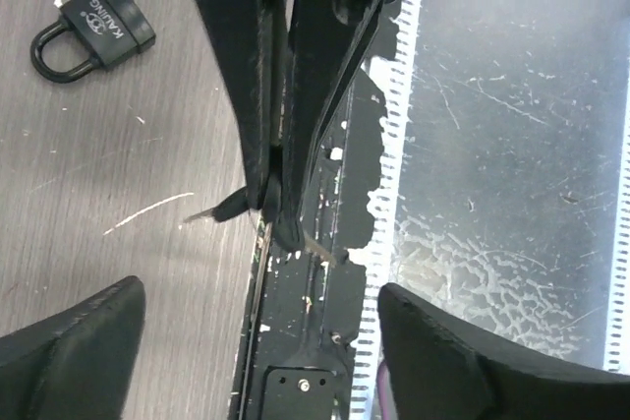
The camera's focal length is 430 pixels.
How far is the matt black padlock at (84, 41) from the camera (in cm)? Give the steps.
True span ~ 8.9 cm
Opposite edges: (32, 41), (154, 41)
Apparent span = 154 - 32 = 122 px
Distance from the camera = focal length * true span / apparent span = 430 * 8.9 / 122 = 31.4 cm
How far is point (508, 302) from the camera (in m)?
0.475
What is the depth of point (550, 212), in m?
0.499
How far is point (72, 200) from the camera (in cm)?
33.0
